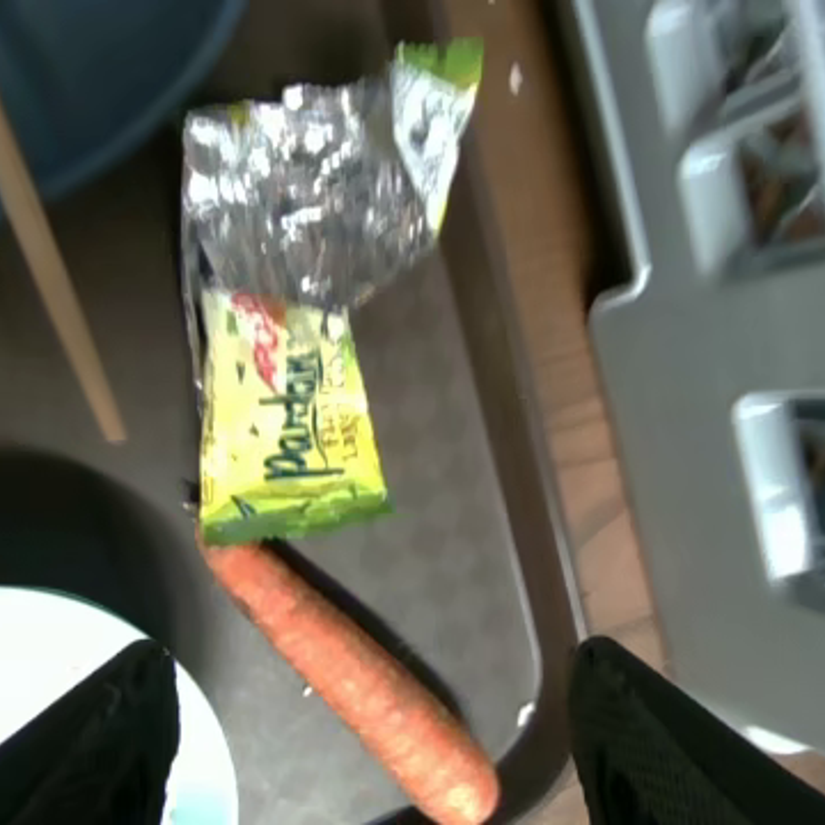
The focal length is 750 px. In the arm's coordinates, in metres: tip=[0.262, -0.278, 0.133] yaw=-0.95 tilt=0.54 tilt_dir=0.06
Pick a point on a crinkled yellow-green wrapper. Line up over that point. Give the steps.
Crinkled yellow-green wrapper: pixel (292, 457)
Spot straight below the gripper: (230, 527)
Error right in the image: about 0.018 m
Error up in the image: about 0.020 m
Image right, in the arm's axes = (cos(yaw), sin(yaw)) = (cos(-0.95), sin(-0.95)) = (0.582, -0.813)
Image up, in the arm's axes = (-sin(yaw), cos(yaw)) = (0.813, 0.582)
Move = error right * image right + error up * image up = 0.018 * (0.582, -0.813) + 0.020 * (0.813, 0.582) = (0.027, -0.003) m
Target = tip + move = (0.262, -0.278) + (0.027, -0.003) = (0.289, -0.281) m
Length of the move = sqrt(0.027^2 + (-0.003)^2) = 0.027 m
Lined up already (within 0.02 m)? 0.027 >= 0.02, so no
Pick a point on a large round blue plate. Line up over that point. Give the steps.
Large round blue plate: pixel (97, 60)
Spot straight below the gripper: (230, 527)
Error right in the image: about -0.037 m
Error up in the image: about 0.129 m
Image right, in the arm's axes = (cos(yaw), sin(yaw)) = (cos(-0.95), sin(-0.95)) = (0.582, -0.813)
Image up, in the arm's axes = (-sin(yaw), cos(yaw)) = (0.813, 0.582)
Move = error right * image right + error up * image up = -0.037 * (0.582, -0.813) + 0.129 * (0.813, 0.582) = (0.083, 0.105) m
Target = tip + move = (0.262, -0.278) + (0.083, 0.105) = (0.345, -0.173) m
Length of the move = sqrt(0.083^2 + 0.105^2) = 0.134 m
Lined up already (within 0.02 m)? 0.134 >= 0.02, so no
